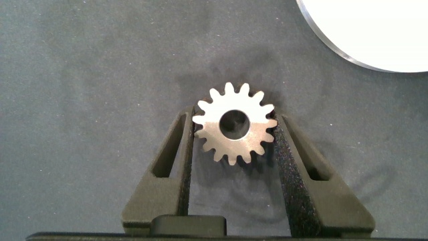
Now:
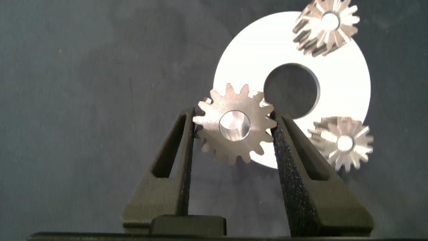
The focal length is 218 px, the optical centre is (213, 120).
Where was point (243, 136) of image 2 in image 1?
moved
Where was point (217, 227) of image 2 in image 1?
on the gripper
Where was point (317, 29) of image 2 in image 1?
out of view
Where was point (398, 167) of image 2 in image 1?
out of view
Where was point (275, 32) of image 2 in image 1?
out of view
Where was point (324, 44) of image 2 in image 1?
out of view
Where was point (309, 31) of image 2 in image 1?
out of view
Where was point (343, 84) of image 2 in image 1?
out of view
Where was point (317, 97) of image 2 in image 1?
out of view
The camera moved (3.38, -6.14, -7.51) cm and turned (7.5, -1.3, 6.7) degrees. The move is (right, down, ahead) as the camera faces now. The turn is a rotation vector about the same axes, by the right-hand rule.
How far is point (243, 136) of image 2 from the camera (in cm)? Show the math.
In image 1: it moved, so can't triangulate
Estimated depth ≈ 10.7 cm
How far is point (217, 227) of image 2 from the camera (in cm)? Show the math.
In image 1: it moves with the camera, so can't triangulate
Estimated depth ≈ 6.0 cm
